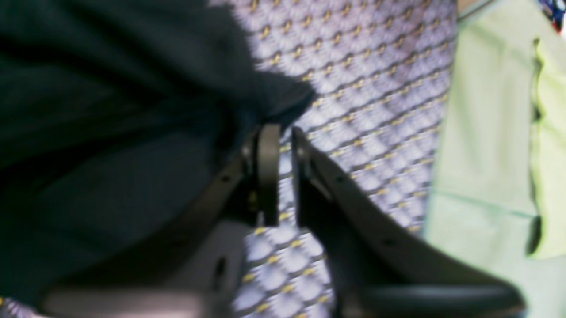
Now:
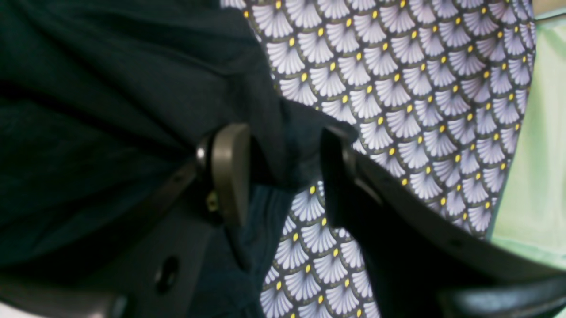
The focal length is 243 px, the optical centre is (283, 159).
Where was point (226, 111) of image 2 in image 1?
[209, 81]
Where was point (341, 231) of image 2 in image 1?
hidden
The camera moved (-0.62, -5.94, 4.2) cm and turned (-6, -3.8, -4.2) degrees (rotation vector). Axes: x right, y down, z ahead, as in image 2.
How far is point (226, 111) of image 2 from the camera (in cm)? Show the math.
In image 1: (209, 81)
Lens distortion: small
Without the rotation = (209, 81) rotated by (6, 3.8, 4.2) degrees = (231, 49)
Shift in y = 49 - 111 = -62 px
Pixels from centre = 49 - 159 = -110 px
Depth = (focal length · move down - pixels from centre · move ahead) / shift = (243 · (-5.94) - (-110) · 4.2) / (-62) = (-1443.42 - (-462)) / (-62) = -981.42 / (-62) = 15.8 cm
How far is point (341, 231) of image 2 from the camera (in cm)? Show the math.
In image 1: hidden, so can't triangulate
Depth ≈ 20.5 cm
